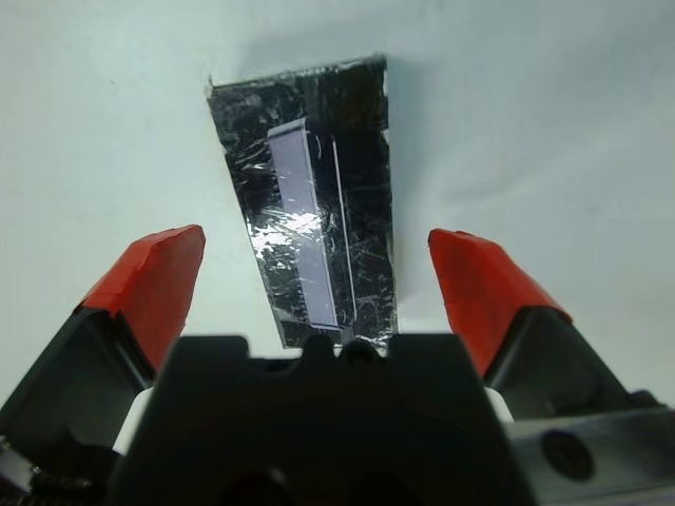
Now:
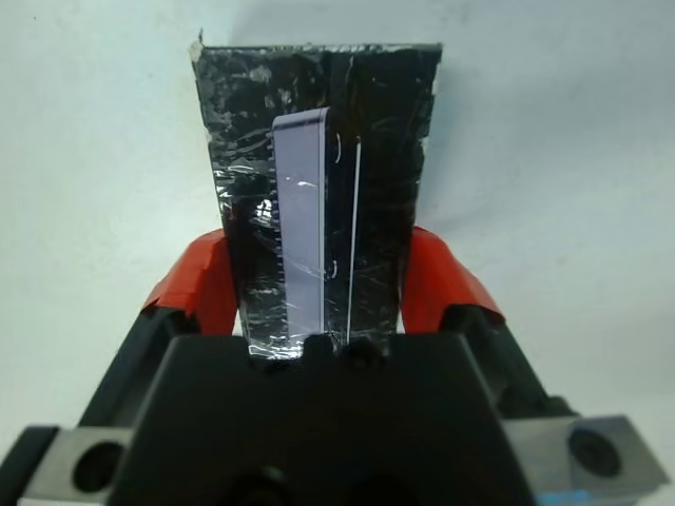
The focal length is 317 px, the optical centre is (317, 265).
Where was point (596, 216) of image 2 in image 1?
[625, 155]
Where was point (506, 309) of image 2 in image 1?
[548, 262]
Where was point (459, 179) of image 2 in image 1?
[471, 143]
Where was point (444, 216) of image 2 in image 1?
[463, 180]
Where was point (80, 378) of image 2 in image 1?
hidden
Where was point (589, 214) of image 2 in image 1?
[616, 154]
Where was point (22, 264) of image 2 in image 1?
hidden
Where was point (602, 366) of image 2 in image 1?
[670, 313]
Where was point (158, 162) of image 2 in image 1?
[214, 175]
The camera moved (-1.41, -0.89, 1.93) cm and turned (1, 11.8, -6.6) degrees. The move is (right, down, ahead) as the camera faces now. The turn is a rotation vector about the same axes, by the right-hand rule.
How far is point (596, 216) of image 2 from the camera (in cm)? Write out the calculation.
Match in image 1: (625, 155)
Lens distortion: too large to triangulate
Depth ≈ 12.6 cm
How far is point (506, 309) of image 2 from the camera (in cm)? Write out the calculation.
Match in image 1: (548, 262)
Lens distortion: small
With the camera's turn undone = (548, 262) rotated by (-1, -11.8, 6.6) degrees = (459, 288)
Parallax in x = 459 - 506 = -47 px
Pixels from centre = 459 - 317 = 142 px
Depth = (focal length * move right - pixels from centre * move ahead) / parallax = (317 * (-1.41) - 142 * 1.93) / (-47) = (-446.97 - 274.06) / (-47) = -721.03 / (-47) = 15.3 cm
